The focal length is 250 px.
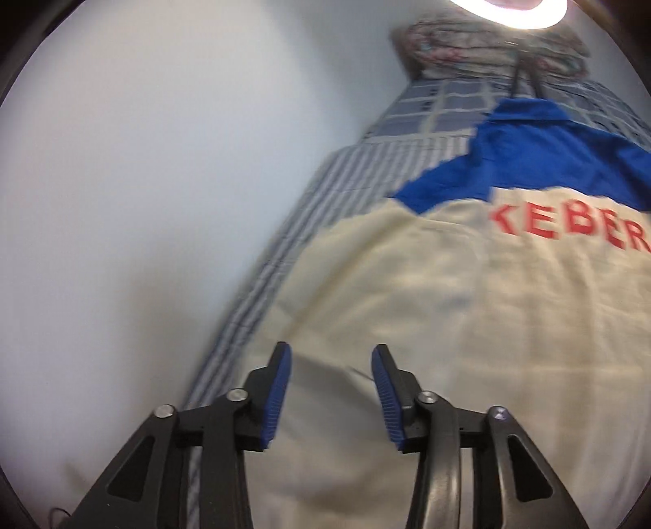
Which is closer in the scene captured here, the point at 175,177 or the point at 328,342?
the point at 328,342

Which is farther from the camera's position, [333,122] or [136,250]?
[333,122]

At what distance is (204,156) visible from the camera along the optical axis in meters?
0.294

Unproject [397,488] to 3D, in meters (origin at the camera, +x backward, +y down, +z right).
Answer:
(-0.118, 0.136, 0.047)

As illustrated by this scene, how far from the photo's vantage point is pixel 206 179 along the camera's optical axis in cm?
30.6

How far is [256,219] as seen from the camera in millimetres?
393

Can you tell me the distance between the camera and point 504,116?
24.9cm

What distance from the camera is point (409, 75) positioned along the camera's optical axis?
74.2cm

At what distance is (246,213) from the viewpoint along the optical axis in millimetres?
376

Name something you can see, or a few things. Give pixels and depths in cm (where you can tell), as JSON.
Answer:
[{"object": "large cream jacket", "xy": [448, 305], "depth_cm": 17.2}, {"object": "patterned pillow", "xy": [488, 41]}, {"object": "bed", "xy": [326, 204], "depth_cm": 34.7}]

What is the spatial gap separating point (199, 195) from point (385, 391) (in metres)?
0.338

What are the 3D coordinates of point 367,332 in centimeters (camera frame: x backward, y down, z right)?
(-19.3, 4.0, 3.3)

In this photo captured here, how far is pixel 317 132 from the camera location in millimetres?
456

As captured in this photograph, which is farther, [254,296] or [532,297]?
[254,296]

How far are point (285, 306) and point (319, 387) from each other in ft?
0.303

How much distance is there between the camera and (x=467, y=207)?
0.207 meters

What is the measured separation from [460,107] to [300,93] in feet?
1.188

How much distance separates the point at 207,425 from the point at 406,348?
0.147 m
